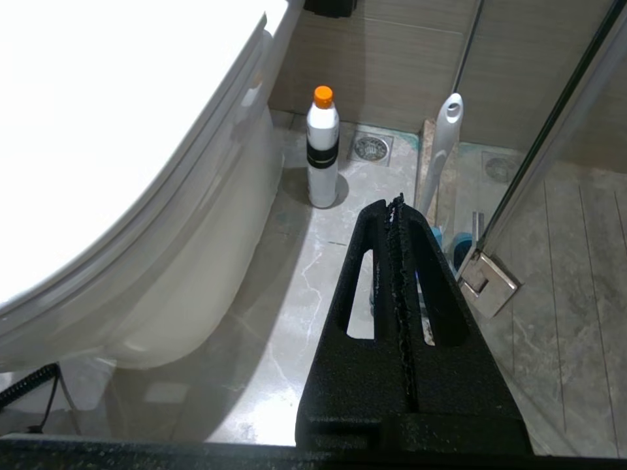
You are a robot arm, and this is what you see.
Operator: I want to know how far pixel column 232, row 66 is from the orange cap at column 323, row 96. Give it in centimetres. Round it.
Robot: As the crow flies, pixel column 232, row 66 to the orange cap at column 323, row 96 is 24 centimetres.
Operator: Find the distance between pixel column 309, row 226 and pixel column 383, row 116. Give it in centimetres. Round it.
Robot: A straight line from pixel column 309, row 226 to pixel column 383, row 116 would be 34 centimetres long.
Operator: Please tell me whether pixel column 230, row 266 or pixel column 232, row 66 is farther from the camera.
Robot: Between pixel column 230, row 266 and pixel column 232, row 66, the object deeper in the scene is pixel column 230, row 266.
Operator: Pixel column 309, row 226 and the orange cap at column 323, row 96: which of them is farther from the lens?
Robot: For pixel column 309, row 226 versus the orange cap at column 323, row 96, the deeper object is pixel column 309, row 226.
Operator: If I'm looking through this camera, how far away is pixel column 44, row 405 in centimetres? Round it.
Robot: Seen from the camera, pixel column 44, row 405 lies at a depth of 68 centimetres.
Operator: From the camera's point of view, which is nearer: pixel column 383, row 116 or pixel column 576, row 389?
Robot: Between pixel column 383, row 116 and pixel column 576, row 389, the one that comes first in depth is pixel column 576, row 389.
Operator: So how far away from us is pixel column 579, row 306 in this picture in centimetres? Round it.
Robot: The range from the camera to pixel column 579, row 306 is 69 centimetres.
Operator: Calculate the distance from pixel column 579, row 306 to pixel column 576, row 389. Give it in centimetres. Round it.
Robot: In the real scene, pixel column 579, row 306 and pixel column 576, row 389 are separated by 15 centimetres, point to point.
